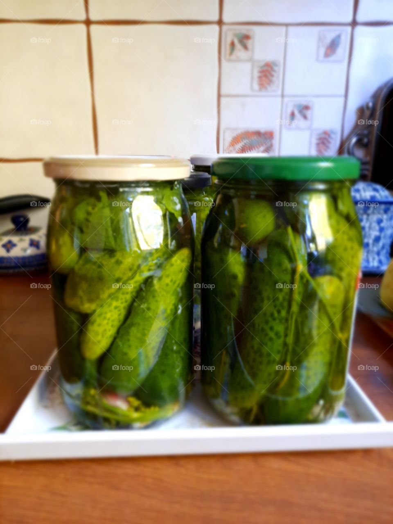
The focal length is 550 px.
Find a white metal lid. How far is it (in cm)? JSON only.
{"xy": [117, 168], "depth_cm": 30.8}
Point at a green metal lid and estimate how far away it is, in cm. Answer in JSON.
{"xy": [286, 168], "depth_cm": 30.6}
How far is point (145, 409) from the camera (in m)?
0.35
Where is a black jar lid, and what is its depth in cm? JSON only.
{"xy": [196, 180], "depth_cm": 39.4}
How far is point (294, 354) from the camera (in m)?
0.34
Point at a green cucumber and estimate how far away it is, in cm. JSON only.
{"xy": [265, 324], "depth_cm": 33.2}
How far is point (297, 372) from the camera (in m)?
0.34
